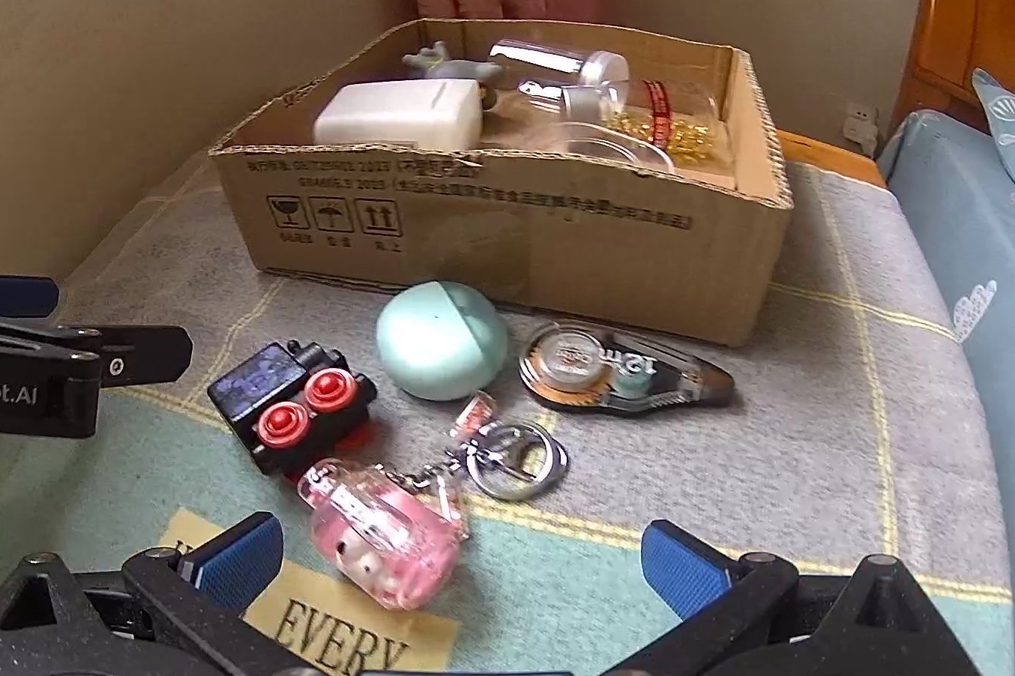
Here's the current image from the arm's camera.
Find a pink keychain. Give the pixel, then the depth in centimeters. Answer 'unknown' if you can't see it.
386,542, 15.4 cm
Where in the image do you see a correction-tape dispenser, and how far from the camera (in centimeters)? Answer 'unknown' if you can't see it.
622,369, 20.7 cm
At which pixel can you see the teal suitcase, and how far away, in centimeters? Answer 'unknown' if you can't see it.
unknown
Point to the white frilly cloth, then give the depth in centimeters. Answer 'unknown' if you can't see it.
unknown
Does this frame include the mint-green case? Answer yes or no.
Yes
